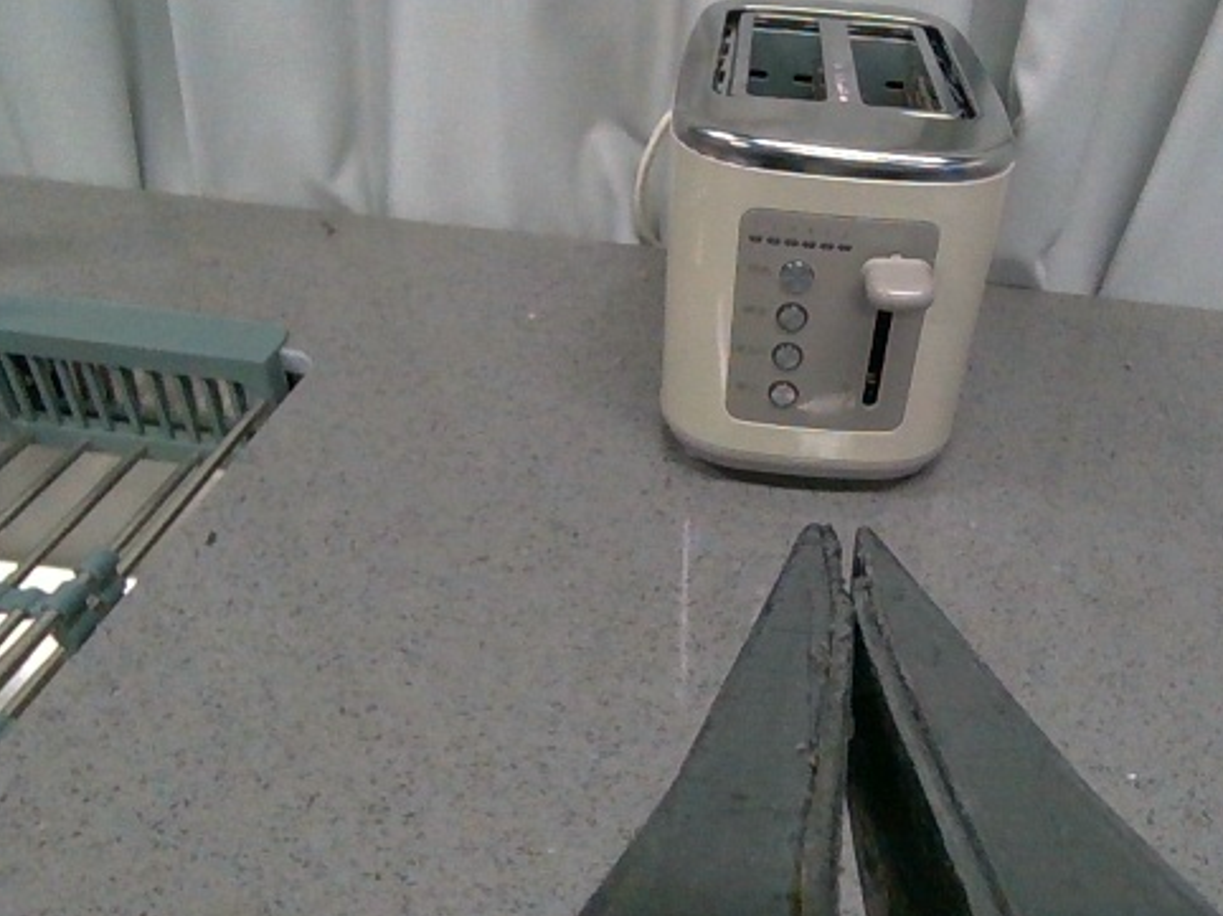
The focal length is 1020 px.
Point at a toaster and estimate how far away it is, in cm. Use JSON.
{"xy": [836, 143], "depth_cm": 41.3}
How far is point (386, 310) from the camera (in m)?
0.638
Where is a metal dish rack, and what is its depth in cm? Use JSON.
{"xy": [85, 417], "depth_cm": 61.6}
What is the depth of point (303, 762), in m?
0.364
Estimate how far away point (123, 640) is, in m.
0.407
